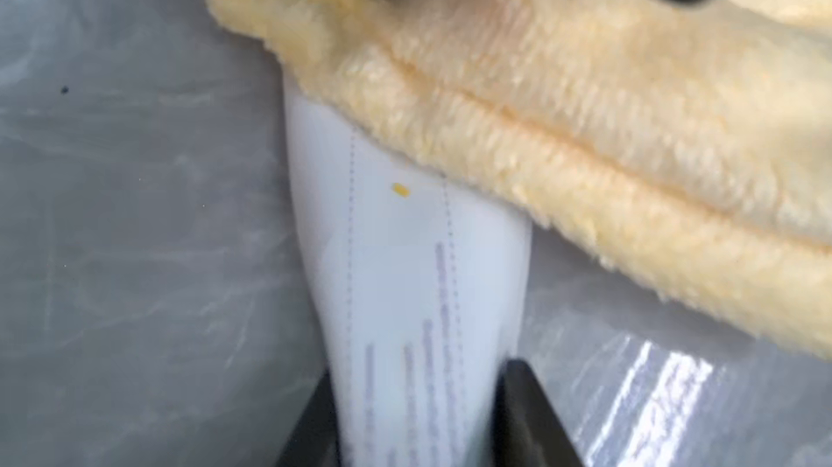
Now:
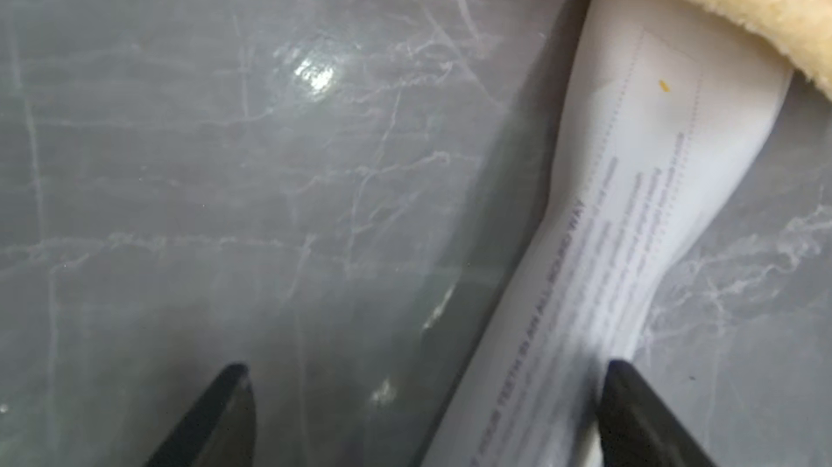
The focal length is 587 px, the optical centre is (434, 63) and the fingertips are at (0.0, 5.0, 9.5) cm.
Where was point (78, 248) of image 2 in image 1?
out of view
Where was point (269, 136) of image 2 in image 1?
[73, 371]
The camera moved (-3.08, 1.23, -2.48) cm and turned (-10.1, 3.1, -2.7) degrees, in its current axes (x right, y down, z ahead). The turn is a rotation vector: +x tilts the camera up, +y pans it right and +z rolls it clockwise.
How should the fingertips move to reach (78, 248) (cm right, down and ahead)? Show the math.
In image 1: out of view, so can't triangulate
Depth ≈ 11.0 cm
Right of the camera ≈ -6.7 cm
Down from the camera ≈ 3.3 cm
Offset = (right, down, depth) - fingertips = (-6.7, 3.3, 11.0) - (0.0, 5.0, 9.5) = (-6.7, -1.7, 1.5) cm
Is that point where the fingertips would close? no
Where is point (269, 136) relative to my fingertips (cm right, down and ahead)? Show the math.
In image 1: (73, 371)
Lens distortion: small
Without the rotation = (73, 371) rotated by (10.1, -3.1, 2.7) degrees = (44, 240)
Parallax in x = 44 - 269 = -225 px
Pixels from centre = 44 - 434 = -390 px
Depth = (focal length * move right - pixels from centre * move ahead) / parallax = (587 * (-3.08) - (-390) * (-2.48)) / (-225) = (-1807.96 - 967.2) / (-225) = -2775.16 / (-225) = 12.3 cm
Right of the camera = (x - centre x) * depth / focal length = (269 - 434) * 12.3 / 587 = -3.5 cm
Down from the camera = (y - centre y) * depth / focal length = (136 - 63) * 12.3 / 587 = 1.5 cm
Offset = (right, down, depth) - fingertips = (-3.5, 1.5, 12.3) - (0.0, 5.0, 9.5) = (-3.5, -3.5, 2.8) cm
Is that point where the fingertips would close? no
